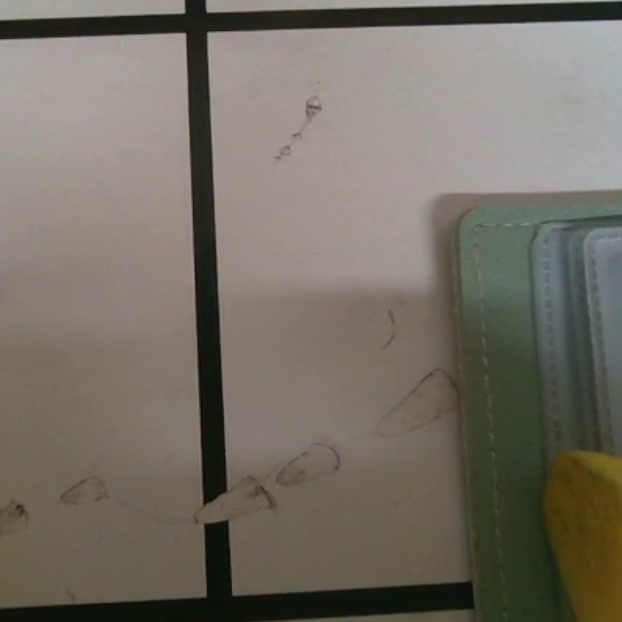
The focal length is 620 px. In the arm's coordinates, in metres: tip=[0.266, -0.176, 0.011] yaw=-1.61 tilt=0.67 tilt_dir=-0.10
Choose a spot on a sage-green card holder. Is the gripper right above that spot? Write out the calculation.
Sage-green card holder: at (596, 307)
Spot straight below the gripper: (236, 476)
Error right in the picture ≈ 0.061 m
Error up in the picture ≈ 0.027 m
Picture right, in the arm's axes = (cos(yaw), sin(yaw)) = (cos(-1.61), sin(-1.61)) = (-0.039, -0.999)
Picture up, in the arm's axes = (-sin(yaw), cos(yaw)) = (0.999, -0.039)
Move = error right × picture right + error up × picture up = 0.061 × (-0.039, -0.999) + 0.027 × (0.999, -0.039) = (0.025, -0.062) m
Goal = tip + move = (0.266, -0.176) + (0.025, -0.062) = (0.291, -0.238) m
Distance to move = √(0.025² + (-0.062)²) = 0.067 m
Lined up (within 0.02 m)? 0.067 ≥ 0.02, so no
